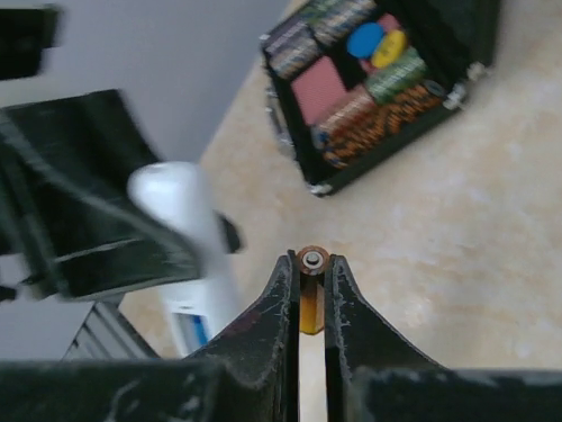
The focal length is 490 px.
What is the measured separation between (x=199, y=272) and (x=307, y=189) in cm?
39.8

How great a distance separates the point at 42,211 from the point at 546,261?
1.270 feet

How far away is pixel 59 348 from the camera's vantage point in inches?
31.55

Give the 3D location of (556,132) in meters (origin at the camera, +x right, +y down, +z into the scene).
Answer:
(0.265, -0.075, 0.438)

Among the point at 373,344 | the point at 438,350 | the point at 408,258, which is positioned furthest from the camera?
the point at 408,258

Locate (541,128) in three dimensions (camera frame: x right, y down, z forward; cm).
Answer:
(25.5, -8.0, 44.9)

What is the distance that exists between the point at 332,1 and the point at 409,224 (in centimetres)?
33.5

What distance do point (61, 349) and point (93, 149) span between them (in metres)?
0.636

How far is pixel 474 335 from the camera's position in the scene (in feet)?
1.398

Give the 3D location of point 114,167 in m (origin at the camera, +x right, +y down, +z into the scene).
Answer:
(-0.088, -0.024, 0.269)

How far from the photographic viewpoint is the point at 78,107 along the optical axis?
0.890ft

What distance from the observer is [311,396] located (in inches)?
4.35

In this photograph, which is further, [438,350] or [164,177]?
[438,350]

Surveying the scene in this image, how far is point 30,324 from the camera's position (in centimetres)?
75.8

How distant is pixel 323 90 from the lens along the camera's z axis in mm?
626

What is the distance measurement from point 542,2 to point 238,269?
476 millimetres

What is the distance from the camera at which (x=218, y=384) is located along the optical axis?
3.5cm

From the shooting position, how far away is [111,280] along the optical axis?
0.822ft

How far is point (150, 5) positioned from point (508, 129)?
1.707ft

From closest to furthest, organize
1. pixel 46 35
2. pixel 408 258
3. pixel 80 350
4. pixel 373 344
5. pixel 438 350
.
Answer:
pixel 373 344 < pixel 46 35 < pixel 438 350 < pixel 408 258 < pixel 80 350

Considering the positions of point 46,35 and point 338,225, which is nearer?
point 46,35

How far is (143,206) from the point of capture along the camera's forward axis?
236 millimetres

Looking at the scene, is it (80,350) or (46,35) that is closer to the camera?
(46,35)
